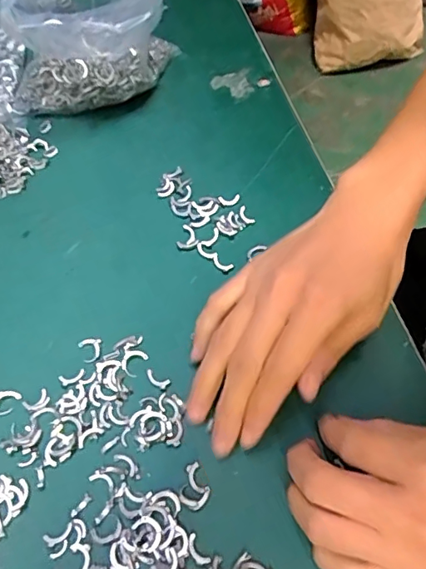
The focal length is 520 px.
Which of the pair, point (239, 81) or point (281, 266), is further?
point (239, 81)

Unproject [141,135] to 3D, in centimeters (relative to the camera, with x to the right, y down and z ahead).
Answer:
(-5.3, -11.1, 38.6)

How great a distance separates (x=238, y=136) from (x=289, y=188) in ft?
0.21

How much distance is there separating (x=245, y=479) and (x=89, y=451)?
0.261 ft

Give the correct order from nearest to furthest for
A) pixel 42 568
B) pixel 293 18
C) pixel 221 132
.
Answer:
1. pixel 42 568
2. pixel 221 132
3. pixel 293 18

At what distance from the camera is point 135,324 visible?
0.982 feet

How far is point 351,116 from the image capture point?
1.47 meters

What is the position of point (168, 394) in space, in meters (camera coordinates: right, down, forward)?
(-0.023, 0.058, 0.275)

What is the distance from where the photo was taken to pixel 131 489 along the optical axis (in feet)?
0.83

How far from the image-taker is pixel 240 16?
459mm

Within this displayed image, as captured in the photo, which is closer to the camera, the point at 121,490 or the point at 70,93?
the point at 121,490

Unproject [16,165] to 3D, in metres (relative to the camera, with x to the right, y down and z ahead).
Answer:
(-0.138, -0.084, 0.368)

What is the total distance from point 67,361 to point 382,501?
17.8 cm

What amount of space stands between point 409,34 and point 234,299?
157.4cm

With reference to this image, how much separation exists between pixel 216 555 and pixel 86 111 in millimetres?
319

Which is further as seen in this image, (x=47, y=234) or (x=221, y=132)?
(x=221, y=132)

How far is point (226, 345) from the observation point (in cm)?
25.5

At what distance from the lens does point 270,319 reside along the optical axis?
0.25 m

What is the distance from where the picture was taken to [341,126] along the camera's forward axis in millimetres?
1450

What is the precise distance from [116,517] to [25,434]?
0.06 m

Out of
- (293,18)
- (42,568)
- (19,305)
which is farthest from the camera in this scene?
(293,18)

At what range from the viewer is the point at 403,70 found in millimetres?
1569

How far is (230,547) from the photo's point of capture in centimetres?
23.5
